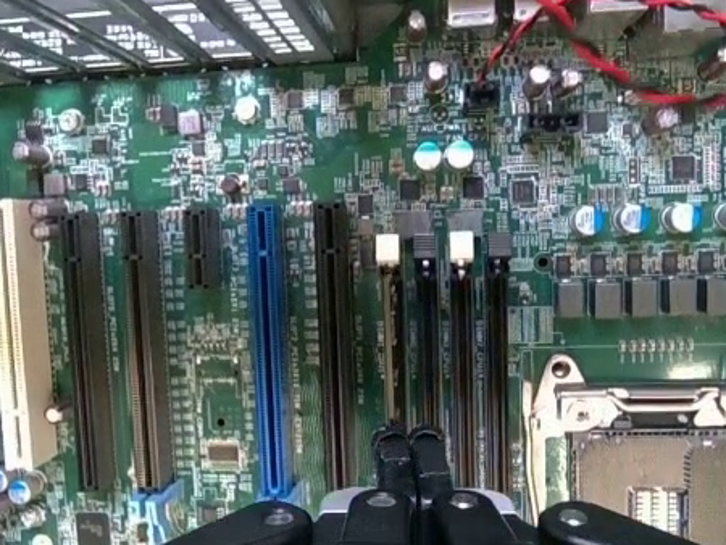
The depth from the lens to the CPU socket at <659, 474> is 0.189 metres.
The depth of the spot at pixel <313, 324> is 0.200 metres.
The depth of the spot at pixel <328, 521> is 0.111 metres.
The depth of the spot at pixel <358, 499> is 0.115 metres.
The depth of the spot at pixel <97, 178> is 0.204 metres.
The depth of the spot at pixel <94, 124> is 0.202 metres.
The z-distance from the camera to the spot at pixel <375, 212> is 0.195 metres.
